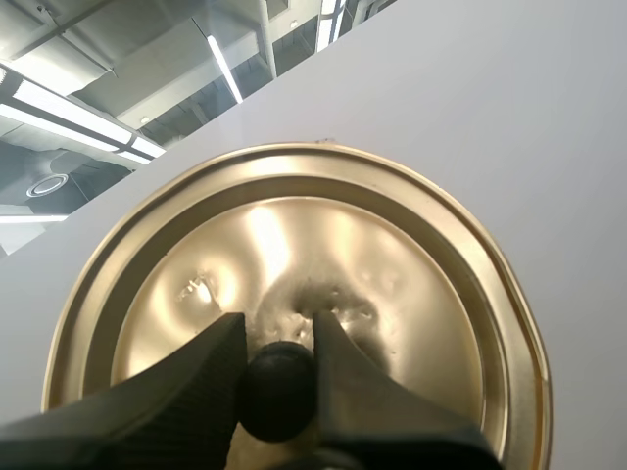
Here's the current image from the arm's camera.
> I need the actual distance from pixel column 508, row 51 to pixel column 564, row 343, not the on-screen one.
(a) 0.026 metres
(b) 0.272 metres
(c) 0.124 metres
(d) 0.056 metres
b
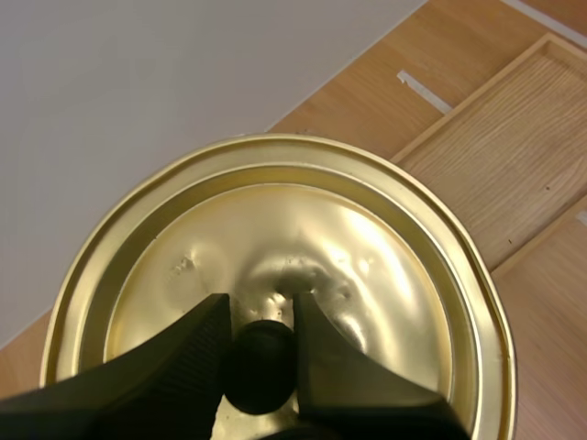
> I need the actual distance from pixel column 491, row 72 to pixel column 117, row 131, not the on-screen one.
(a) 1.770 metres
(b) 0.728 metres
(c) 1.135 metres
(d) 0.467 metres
d
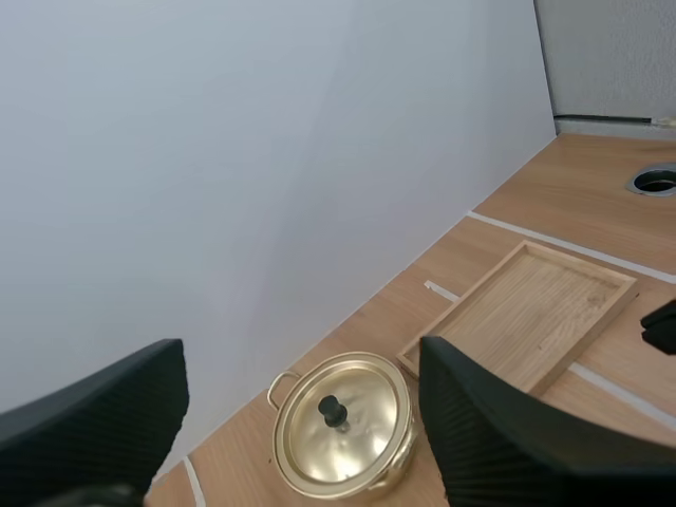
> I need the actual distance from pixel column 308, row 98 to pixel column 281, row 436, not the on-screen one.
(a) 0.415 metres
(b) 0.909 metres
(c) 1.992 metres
a
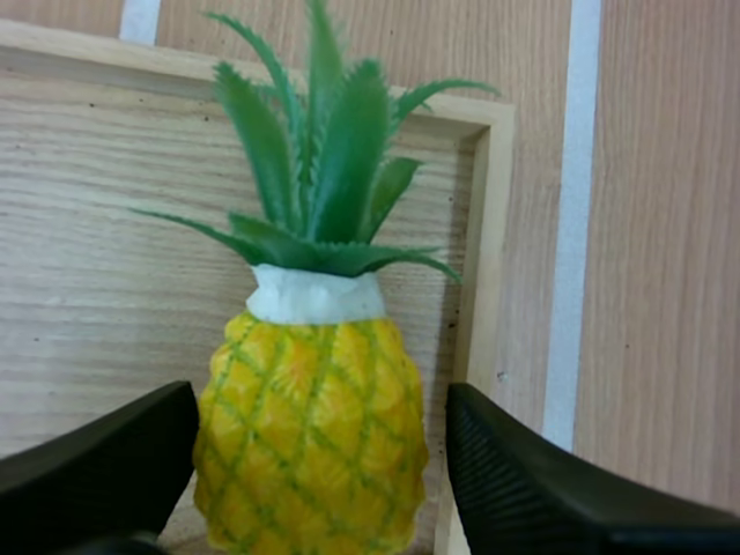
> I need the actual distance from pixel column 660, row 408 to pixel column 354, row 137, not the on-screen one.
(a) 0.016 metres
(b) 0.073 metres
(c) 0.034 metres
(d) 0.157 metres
d
